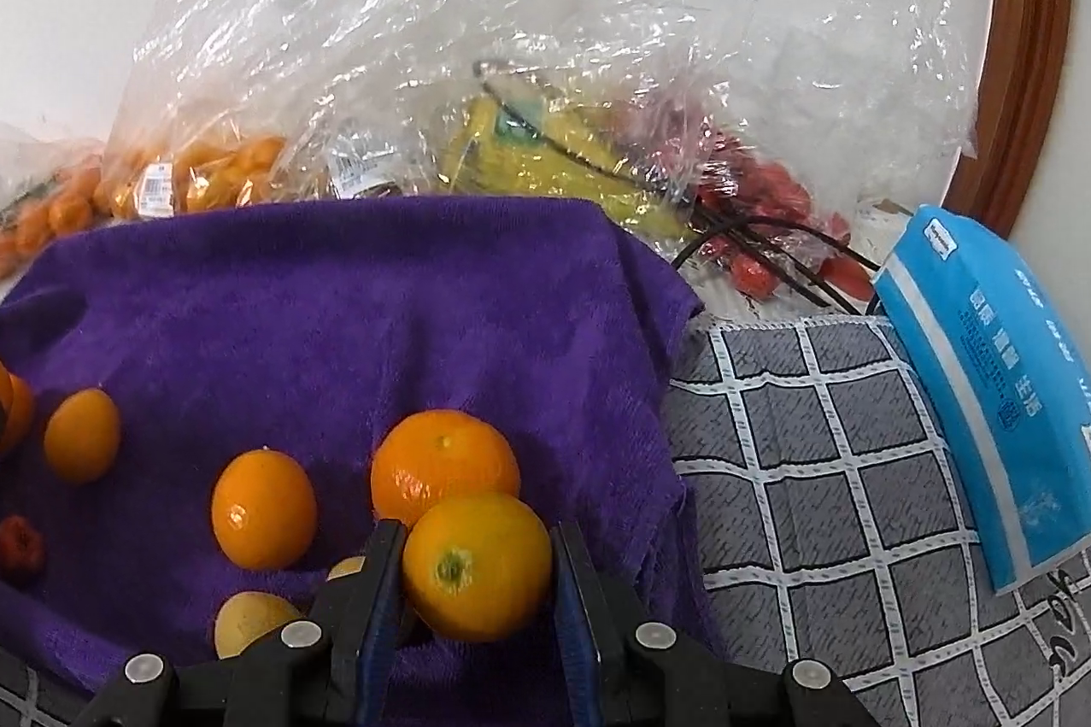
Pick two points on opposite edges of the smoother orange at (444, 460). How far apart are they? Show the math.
Physical size ≈ 3.8 cm
Edge pixels: (370, 482), (506, 442)
Size in pixels = √((506 − 370)² + (482 − 442)²) = 142 px
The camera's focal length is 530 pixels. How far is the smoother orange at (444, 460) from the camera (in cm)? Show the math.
Depth = focal length × physical size ÷ size in pixels = 530 × 3.8 ÷ 142 = 14.2 cm
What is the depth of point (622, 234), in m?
0.211
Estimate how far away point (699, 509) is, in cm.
15.0
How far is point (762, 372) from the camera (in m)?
0.184
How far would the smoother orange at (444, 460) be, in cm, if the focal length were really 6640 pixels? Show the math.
Depth = focal length × physical size ÷ size in pixels = 6640 × 3.8 ÷ 142 = 177.7 cm
